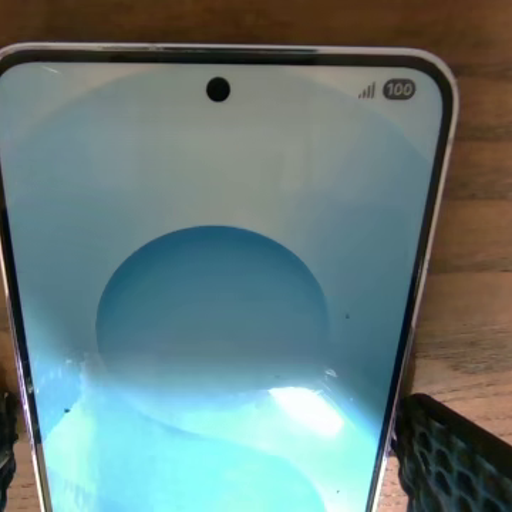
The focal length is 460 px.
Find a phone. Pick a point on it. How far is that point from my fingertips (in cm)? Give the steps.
Where the fingertips would meet: at (198, 420), depth ≈ 9.5 cm
Phone: at (216, 172), depth ≈ 7.2 cm
Ahead = object depth − fingertip depth = 7.2 − 9.5 = -2.3 cm
Right of the fingertips ≈ 0.3 cm
Down from the fingertips ≈ -4.7 cm
Total distance = √(ahead² + right² + down²) = √((-2.3)² + 0.3² + (-4.7)²) = 5.2 cm
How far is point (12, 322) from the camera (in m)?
0.082
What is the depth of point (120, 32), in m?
0.069
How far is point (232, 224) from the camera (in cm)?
7.5
